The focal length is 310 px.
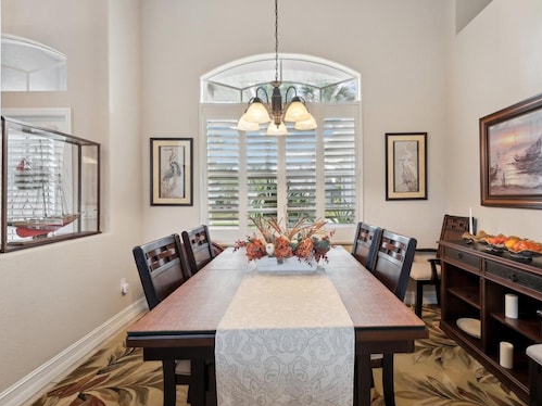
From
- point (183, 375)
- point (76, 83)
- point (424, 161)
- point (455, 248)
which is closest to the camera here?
point (183, 375)

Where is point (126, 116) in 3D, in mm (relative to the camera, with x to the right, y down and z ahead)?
(-1503, -905, 3199)

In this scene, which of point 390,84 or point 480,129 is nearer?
point 480,129

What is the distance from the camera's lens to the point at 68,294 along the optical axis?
7.67 feet

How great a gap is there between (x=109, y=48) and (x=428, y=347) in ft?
12.7

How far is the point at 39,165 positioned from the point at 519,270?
10.7ft

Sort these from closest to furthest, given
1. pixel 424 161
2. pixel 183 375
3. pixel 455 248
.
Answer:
pixel 183 375 → pixel 455 248 → pixel 424 161

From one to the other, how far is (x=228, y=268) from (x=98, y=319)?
1.49m

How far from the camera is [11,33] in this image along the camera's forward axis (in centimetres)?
292

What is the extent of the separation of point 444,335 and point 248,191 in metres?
2.39

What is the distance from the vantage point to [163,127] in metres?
3.55

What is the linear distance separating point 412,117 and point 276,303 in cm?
299

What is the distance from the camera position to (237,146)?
11.7 ft

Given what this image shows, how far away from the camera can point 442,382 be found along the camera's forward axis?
206cm

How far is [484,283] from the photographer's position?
218cm

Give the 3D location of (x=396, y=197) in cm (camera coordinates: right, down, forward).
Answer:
(145, -7, 349)

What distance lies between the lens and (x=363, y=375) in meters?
1.25

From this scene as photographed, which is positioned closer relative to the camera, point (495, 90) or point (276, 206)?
point (495, 90)

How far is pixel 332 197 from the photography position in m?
3.55

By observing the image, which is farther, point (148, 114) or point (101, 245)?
point (148, 114)

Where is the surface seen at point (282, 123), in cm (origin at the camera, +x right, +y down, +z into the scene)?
(9, -59, 225)

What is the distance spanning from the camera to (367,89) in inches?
137

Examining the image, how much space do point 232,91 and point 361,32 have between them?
1.65m
